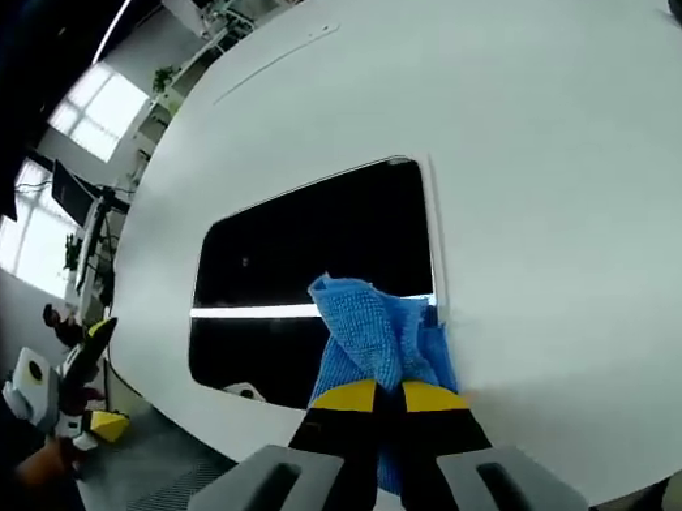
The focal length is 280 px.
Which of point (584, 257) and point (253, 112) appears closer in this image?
point (584, 257)

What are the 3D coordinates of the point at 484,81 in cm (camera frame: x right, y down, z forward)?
(10.8, -14.0, 16.3)

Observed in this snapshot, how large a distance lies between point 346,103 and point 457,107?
108 millimetres

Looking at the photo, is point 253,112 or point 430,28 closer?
point 430,28

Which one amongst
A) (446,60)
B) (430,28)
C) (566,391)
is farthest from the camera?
(430,28)

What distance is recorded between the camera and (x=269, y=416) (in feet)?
0.532

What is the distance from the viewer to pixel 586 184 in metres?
0.106

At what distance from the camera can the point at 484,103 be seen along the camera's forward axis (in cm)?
15.7

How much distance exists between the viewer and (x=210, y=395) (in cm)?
20.0

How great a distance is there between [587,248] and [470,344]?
81 mm

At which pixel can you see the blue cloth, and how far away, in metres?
[372,340], 0.106 metres

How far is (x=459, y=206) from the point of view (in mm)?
143

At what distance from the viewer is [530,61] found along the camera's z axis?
14.7 centimetres

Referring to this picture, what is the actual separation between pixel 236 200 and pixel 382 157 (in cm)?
15.9

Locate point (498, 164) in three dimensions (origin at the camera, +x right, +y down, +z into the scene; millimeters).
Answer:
(93, -55, 138)

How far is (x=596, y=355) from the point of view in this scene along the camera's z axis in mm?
81

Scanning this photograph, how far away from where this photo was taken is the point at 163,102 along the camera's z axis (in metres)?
2.721

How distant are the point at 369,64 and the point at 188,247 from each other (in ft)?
0.958

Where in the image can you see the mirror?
(314, 254)
